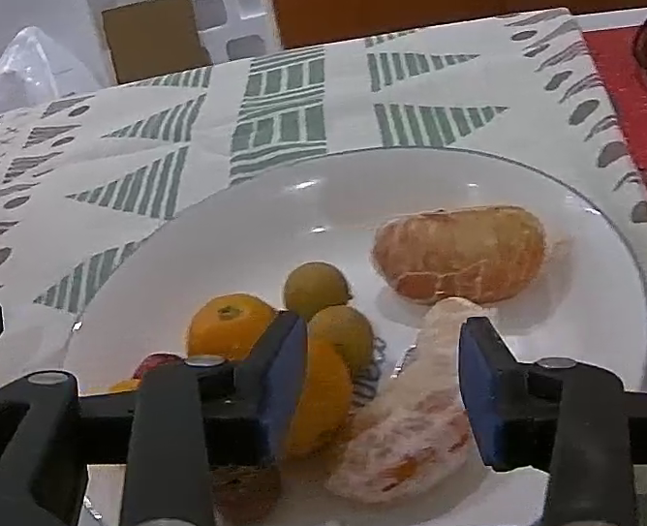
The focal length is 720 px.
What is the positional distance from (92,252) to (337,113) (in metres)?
0.167

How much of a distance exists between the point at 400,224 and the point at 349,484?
108 millimetres

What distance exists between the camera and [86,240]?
0.377 meters

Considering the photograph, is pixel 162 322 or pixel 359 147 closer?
pixel 162 322

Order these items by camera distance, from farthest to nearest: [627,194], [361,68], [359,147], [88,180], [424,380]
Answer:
[361,68], [88,180], [359,147], [627,194], [424,380]

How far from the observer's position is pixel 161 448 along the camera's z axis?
3.01 inches

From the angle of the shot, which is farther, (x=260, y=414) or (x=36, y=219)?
(x=36, y=219)

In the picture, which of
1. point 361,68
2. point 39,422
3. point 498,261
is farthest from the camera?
point 361,68

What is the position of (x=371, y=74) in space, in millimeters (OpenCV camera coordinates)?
(31, -124, 465)

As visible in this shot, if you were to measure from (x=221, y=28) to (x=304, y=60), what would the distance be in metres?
1.305

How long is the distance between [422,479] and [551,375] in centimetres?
12.6

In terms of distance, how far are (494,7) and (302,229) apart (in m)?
0.531

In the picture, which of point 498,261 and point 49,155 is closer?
point 498,261

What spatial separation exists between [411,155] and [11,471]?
0.856ft

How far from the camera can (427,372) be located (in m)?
0.238

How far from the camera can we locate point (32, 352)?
0.324 metres

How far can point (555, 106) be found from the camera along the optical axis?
0.366m

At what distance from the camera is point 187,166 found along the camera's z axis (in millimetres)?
416

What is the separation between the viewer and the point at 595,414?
0.082m

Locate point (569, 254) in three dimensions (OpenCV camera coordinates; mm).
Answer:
(89, -2, 254)

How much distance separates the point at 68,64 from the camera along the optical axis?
169.0 cm

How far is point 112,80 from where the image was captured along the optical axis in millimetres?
1791

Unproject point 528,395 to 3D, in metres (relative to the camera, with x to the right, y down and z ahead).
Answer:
(0.028, 0.019, 0.098)
